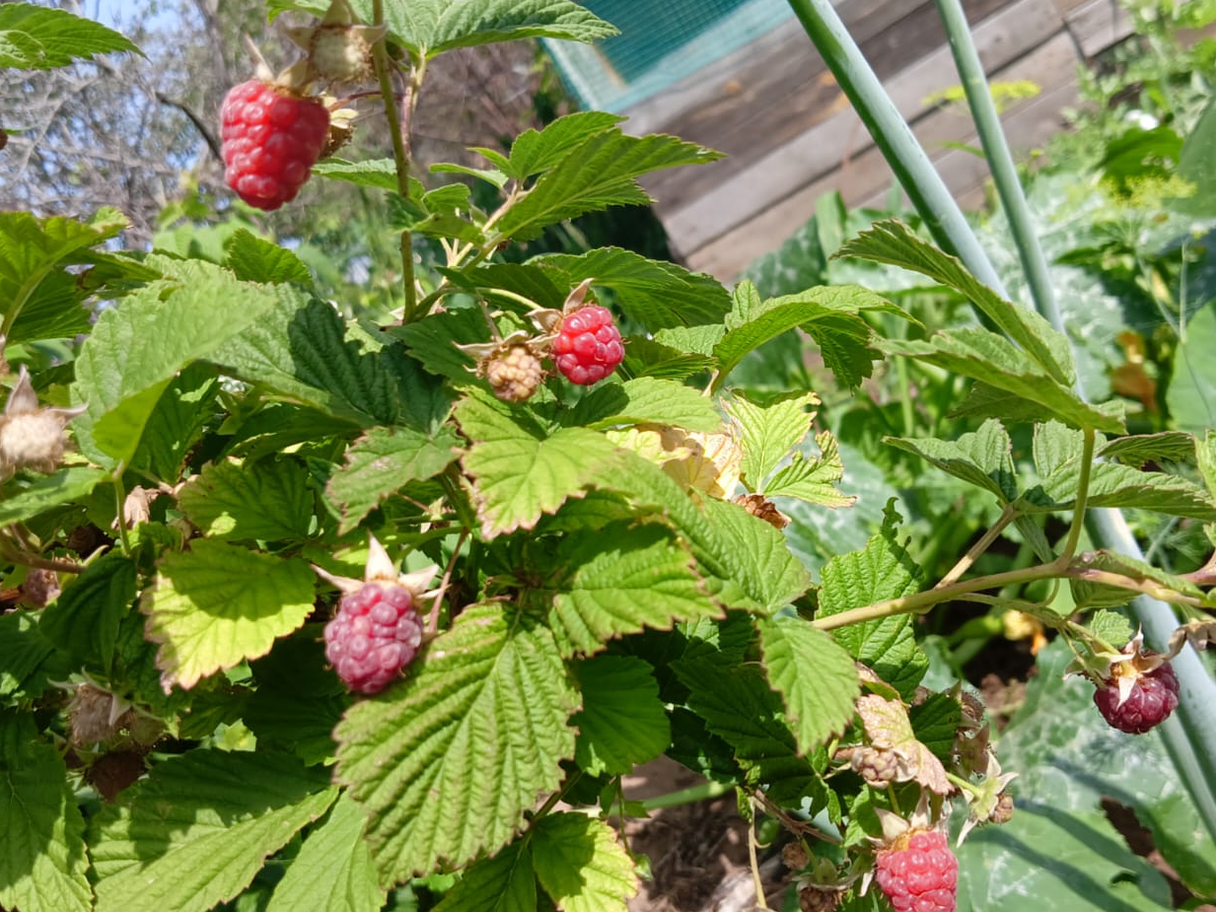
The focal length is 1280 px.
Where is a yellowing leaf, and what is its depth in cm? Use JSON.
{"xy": [221, 607], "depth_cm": 22.4}
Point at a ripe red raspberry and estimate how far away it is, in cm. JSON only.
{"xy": [270, 142], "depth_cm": 22.1}
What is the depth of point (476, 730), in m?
0.221
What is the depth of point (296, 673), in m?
0.259
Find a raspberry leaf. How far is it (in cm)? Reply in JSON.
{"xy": [460, 743], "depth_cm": 22.1}
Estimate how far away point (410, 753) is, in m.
0.219
